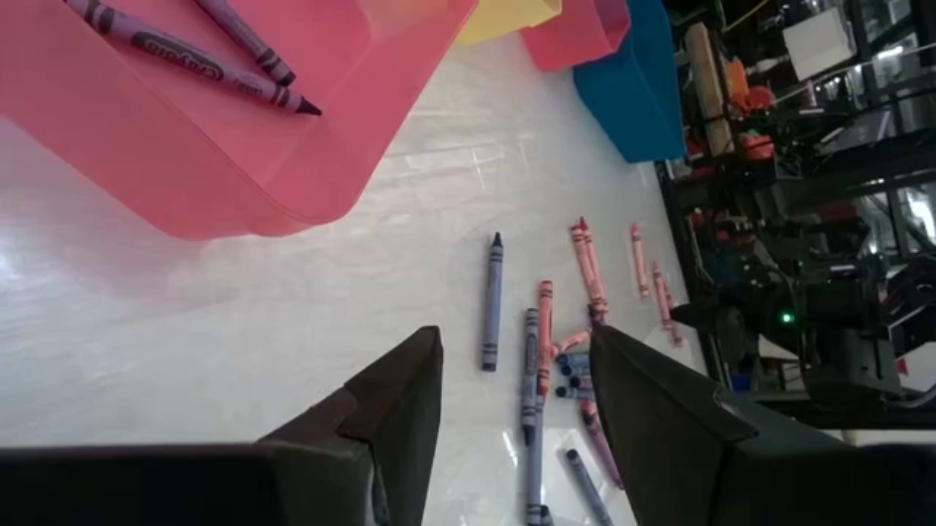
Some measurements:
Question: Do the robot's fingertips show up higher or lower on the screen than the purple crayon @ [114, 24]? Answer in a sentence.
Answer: The robot's fingertips are lower in the photo.

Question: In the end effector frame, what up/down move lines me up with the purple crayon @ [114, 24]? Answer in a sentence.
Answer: The end-effector-frame vertical offset from the gripper line to the purple crayon @ [114, 24] comes out to 7.7 cm up.

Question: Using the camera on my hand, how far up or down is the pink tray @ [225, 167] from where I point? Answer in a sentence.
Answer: From the hand camera's perspective, the pink tray @ [225, 167] is offset from the gripper centerline by 4.0 cm up.

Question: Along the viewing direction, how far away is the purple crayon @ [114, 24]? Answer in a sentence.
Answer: From where the picture was taken, the purple crayon @ [114, 24] is about 14.5 cm away.

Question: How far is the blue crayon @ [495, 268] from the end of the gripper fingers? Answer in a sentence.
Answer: Distance from the claw tips to the blue crayon @ [495, 268] is estimated at 20.2 cm.

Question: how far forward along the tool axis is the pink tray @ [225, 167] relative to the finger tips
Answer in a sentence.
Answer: Along the tool axis, the pink tray @ [225, 167] sits beyond the tool tip by 1.3 cm.

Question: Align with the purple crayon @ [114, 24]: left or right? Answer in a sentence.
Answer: Horizontally, the purple crayon @ [114, 24] is offset from the gripper to the left.

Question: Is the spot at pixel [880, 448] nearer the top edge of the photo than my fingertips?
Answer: No.

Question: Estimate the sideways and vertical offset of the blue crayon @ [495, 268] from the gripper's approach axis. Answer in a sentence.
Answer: To line the gripper up with the blue crayon @ [495, 268] in its own frame, it should move 0.4 cm right and 5.1 cm down.

